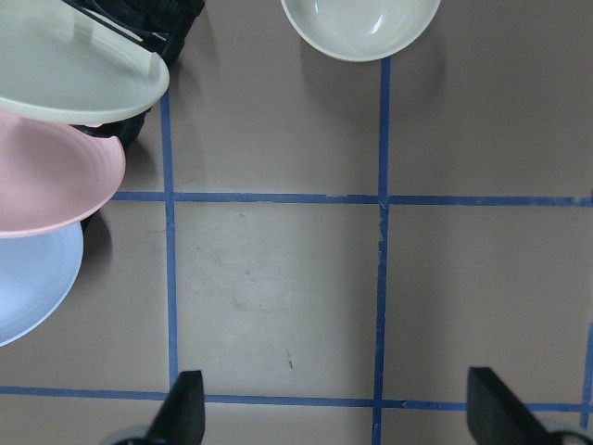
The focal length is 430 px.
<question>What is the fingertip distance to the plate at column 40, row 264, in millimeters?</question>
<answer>414 millimeters from the fingertips.</answer>
